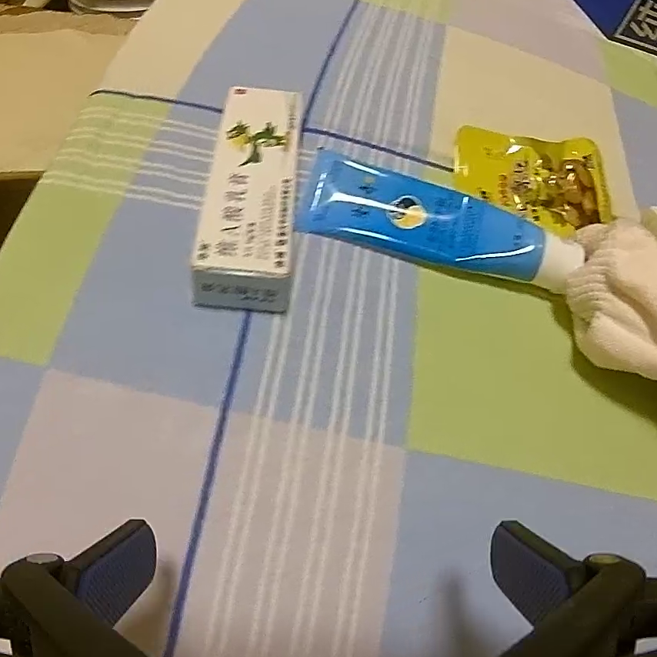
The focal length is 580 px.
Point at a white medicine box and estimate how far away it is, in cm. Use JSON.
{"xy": [246, 208], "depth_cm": 22.9}
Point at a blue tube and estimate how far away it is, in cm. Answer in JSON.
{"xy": [414, 225], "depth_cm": 26.2}
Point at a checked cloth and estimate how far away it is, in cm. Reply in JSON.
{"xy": [324, 438], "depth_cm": 22.2}
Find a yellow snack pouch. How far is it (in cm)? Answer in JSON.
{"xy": [537, 167], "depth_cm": 29.6}
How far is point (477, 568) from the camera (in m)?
0.212
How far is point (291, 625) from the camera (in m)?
0.192
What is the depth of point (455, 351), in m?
0.250
